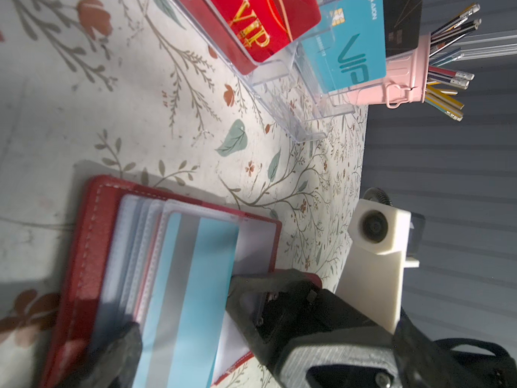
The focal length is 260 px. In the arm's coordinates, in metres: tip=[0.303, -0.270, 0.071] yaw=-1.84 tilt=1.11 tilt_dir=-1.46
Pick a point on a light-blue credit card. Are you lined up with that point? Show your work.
Light-blue credit card: at (192, 285)
Spot straight below the gripper: (176, 306)
Error right in the picture ≈ 0.009 m
Error up in the picture ≈ 0.006 m
Picture right, in the arm's axes = (cos(yaw), sin(yaw)) = (cos(-1.84), sin(-1.84)) = (-0.266, -0.964)
Picture up, in the arm's axes = (-sin(yaw), cos(yaw)) = (0.964, -0.266)
Move = error right × picture right + error up × picture up = 0.009 × (-0.266, -0.964) + 0.006 × (0.964, -0.266) = (0.003, -0.010) m
Target = tip + move = (0.303, -0.270) + (0.003, -0.010) = (0.306, -0.280) m
Distance to move = √(0.003² + (-0.010)²) = 0.010 m
Lined up (within 0.02 m)? 0.010 < 0.02, so yes
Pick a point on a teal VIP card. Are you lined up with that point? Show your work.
Teal VIP card: at (345, 48)
Spot straight below the gripper: (176, 306)
Error right in the picture ≈ 0.127 m
Error up in the picture ≈ 0.136 m
Picture right, in the arm's axes = (cos(yaw), sin(yaw)) = (cos(-1.84), sin(-1.84)) = (-0.266, -0.964)
Picture up, in the arm's axes = (-sin(yaw), cos(yaw)) = (0.964, -0.266)
Move = error right × picture right + error up × picture up = 0.127 × (-0.266, -0.964) + 0.136 × (0.964, -0.266) = (0.097, -0.159) m
Target = tip + move = (0.303, -0.270) + (0.097, -0.159) = (0.400, -0.429) m
Distance to move = √(0.097² + (-0.159)²) = 0.186 m
Lined up (within 0.02 m)? 0.186 ≥ 0.02, so no
